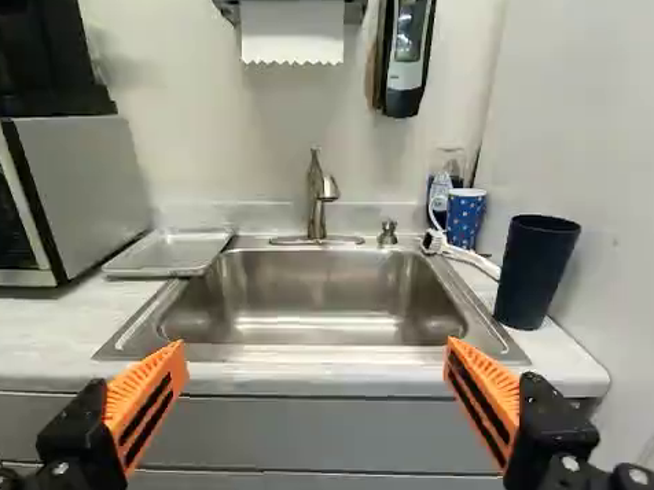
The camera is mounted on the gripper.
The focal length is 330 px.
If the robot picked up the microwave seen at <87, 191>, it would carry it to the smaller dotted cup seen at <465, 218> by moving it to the right in the frame.
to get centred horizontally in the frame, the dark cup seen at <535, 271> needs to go left.
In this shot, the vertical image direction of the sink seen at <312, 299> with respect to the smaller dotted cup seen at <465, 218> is down.
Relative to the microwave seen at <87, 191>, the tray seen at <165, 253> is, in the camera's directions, 101 mm right, 121 mm down and 144 mm forward.
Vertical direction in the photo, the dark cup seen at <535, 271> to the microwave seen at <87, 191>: up.
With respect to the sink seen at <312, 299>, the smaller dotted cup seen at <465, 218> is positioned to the right in the frame.
